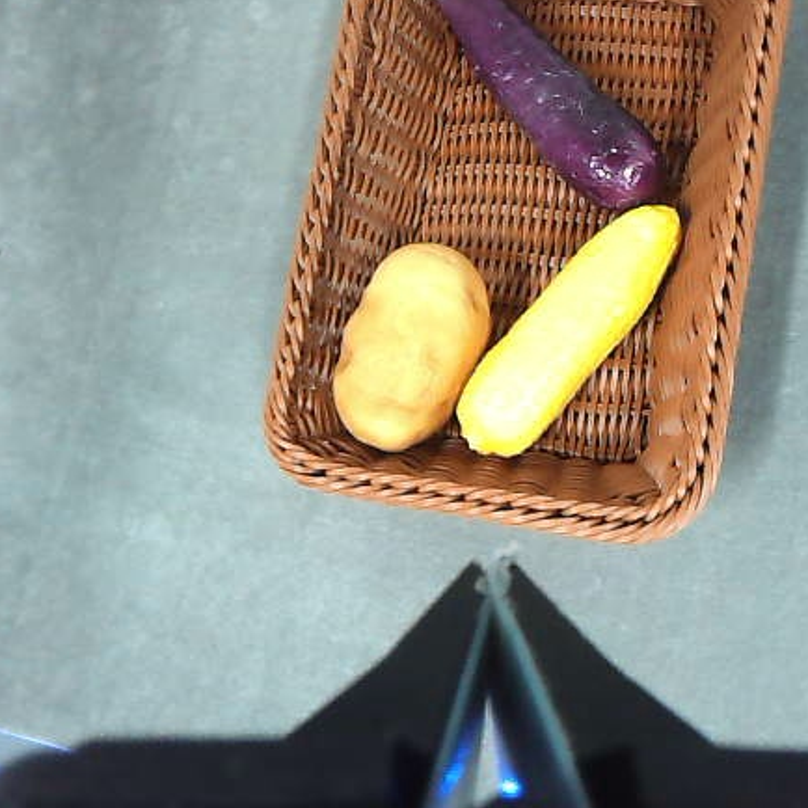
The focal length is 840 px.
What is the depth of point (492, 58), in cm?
38.1
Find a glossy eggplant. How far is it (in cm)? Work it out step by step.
Location: (548, 90)
Endpoints: (518, 123), (574, 64)
Span in pixels = sqrt((574 - 518)**2 + (123 - 64)**2) = 81 px
Actual span ~ 3.5 cm
Distance = focal length * actual span / span in pixels = 840 * 3.5 / 81 = 36.3 cm
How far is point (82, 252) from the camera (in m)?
0.47
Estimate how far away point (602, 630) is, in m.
0.38
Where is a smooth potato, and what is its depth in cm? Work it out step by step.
Location: (412, 345)
Endpoints: (361, 442), (458, 254)
Span in pixels = sqrt((458 - 361)**2 + (442 - 254)**2) = 212 px
Actual span ~ 9.1 cm
Distance = focal length * actual span / span in pixels = 840 * 9.1 / 212 = 36.1 cm
